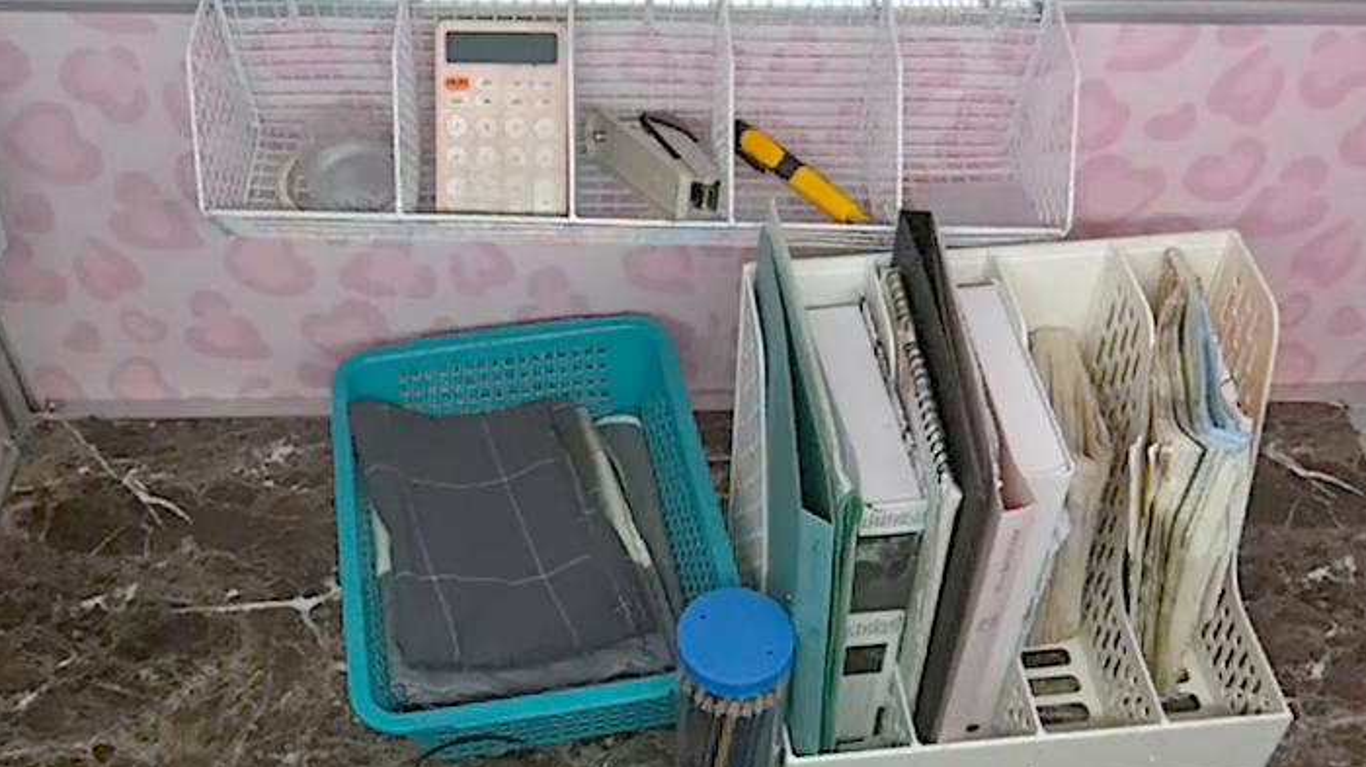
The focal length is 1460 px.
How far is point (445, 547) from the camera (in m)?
1.065
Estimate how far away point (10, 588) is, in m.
1.122
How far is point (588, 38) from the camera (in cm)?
98.4
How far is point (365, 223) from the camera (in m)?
0.974
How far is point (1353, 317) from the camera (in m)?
1.216
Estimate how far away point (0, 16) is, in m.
1.009
